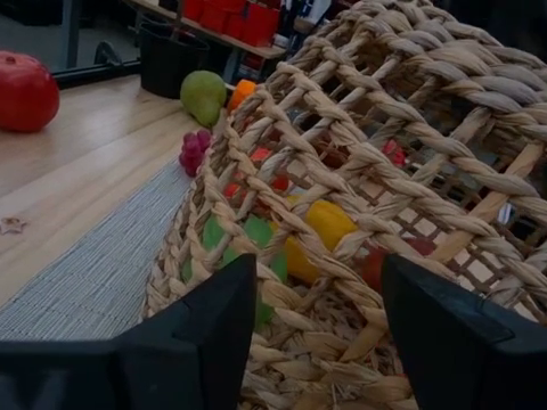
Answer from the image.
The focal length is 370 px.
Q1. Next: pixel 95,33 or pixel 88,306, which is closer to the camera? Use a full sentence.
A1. Pixel 95,33 and pixel 88,306 differ in depth, and the closer of them is pixel 88,306.

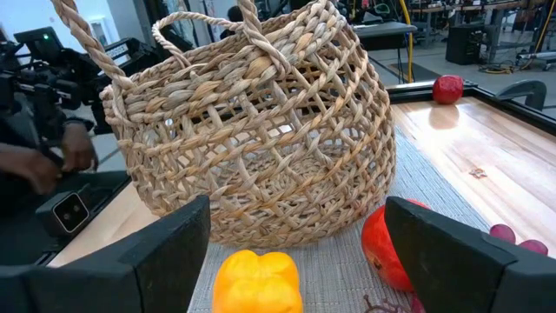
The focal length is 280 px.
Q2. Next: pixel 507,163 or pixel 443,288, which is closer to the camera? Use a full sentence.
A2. Pixel 507,163 and pixel 443,288 differ in depth, and the closer of them is pixel 443,288.

